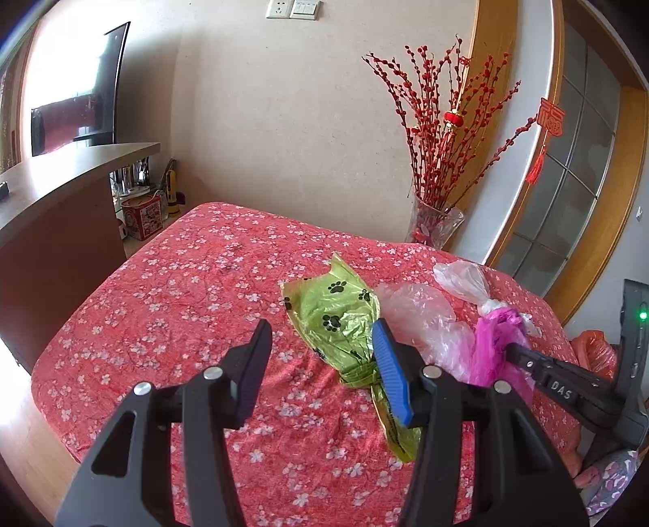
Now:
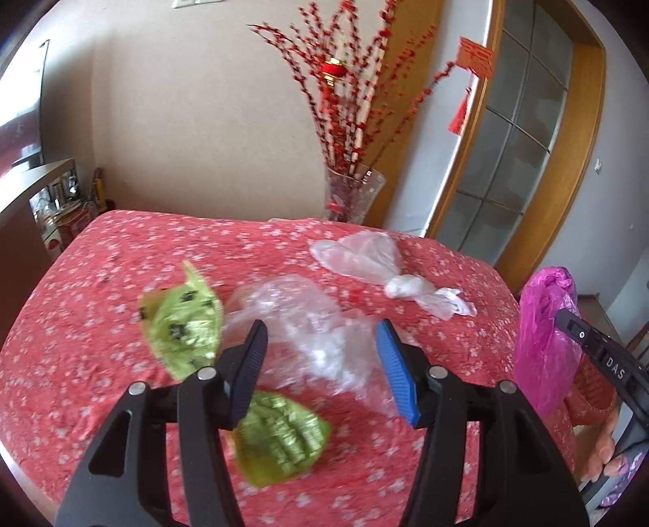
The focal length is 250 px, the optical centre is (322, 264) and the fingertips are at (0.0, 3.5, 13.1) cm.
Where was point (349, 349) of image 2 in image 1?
[463, 348]
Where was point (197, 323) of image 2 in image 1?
[354, 315]
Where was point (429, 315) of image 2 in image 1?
[508, 334]
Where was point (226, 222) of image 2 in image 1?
[344, 235]
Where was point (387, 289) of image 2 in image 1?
[483, 309]
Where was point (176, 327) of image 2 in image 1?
[329, 319]
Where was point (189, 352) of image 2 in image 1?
[346, 343]
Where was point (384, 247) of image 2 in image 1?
[476, 275]
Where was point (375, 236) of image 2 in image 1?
[469, 266]
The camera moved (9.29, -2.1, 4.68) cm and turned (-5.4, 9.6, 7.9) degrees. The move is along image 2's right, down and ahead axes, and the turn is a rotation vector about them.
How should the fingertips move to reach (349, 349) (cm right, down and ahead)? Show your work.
In image 1: (463, 348)
Lens distortion: too large to triangulate
Estimated depth ~ 18.0 cm
Right of the camera ~ 2.1 cm
Down from the camera ~ 6.4 cm
From the fingertips = (right, down, depth) - fingertips = (2.1, 6.4, 18.0) - (0.0, 3.5, 13.1) = (2.1, 2.9, 4.9) cm
Between the fingers? no
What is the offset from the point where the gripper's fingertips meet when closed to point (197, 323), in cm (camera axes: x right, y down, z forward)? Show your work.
In image 1: (354, 315)
Lens distortion: too large to triangulate
Estimated depth ~ 17.3 cm
Right of the camera ~ -9.7 cm
Down from the camera ~ 4.5 cm
From the fingertips = (right, down, depth) - fingertips = (-9.7, 4.5, 17.3) - (0.0, 3.5, 13.1) = (-9.7, 1.0, 4.2) cm
Between the fingers? no
